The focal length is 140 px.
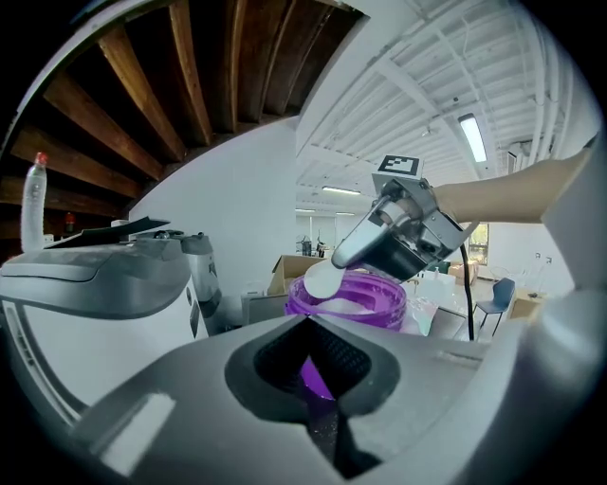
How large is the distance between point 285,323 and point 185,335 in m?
0.321

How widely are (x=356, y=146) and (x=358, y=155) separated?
315 millimetres

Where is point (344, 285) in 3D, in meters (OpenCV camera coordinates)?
(0.078, 0.083, 0.269)

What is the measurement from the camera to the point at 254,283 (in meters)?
1.109

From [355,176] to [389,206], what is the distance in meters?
3.585

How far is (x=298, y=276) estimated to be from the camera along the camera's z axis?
1.079m

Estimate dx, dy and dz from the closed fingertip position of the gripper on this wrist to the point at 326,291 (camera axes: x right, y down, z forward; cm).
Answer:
(1.8, 0.4, 5.6)

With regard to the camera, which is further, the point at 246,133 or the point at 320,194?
the point at 320,194

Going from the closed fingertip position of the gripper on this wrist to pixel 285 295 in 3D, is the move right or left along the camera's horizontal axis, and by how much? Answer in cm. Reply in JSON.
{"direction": "left", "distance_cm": 8.1}

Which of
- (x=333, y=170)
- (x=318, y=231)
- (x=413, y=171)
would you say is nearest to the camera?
(x=413, y=171)

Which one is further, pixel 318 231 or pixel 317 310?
pixel 318 231

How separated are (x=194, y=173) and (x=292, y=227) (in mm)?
1100

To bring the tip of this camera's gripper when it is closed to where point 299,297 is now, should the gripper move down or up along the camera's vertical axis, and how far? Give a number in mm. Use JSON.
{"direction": "down", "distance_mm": 38}

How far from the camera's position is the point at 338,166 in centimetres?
274.6

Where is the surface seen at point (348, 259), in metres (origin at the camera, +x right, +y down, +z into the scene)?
(0.051, 0.018, 0.162)

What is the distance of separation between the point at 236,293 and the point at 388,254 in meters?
1.492

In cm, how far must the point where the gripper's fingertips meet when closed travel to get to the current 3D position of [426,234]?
14.3

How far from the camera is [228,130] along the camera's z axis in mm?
1027

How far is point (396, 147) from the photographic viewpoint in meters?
1.866

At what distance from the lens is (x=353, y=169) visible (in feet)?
8.738

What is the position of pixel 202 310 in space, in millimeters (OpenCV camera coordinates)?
(-605, 396, 698)

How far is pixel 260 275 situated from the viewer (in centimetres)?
143.1

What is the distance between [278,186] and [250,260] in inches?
32.15

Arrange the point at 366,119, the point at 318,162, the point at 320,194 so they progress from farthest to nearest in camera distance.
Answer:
the point at 320,194
the point at 318,162
the point at 366,119

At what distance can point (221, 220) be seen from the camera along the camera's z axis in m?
1.199

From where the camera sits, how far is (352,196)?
4255mm

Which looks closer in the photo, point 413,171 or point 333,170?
point 413,171
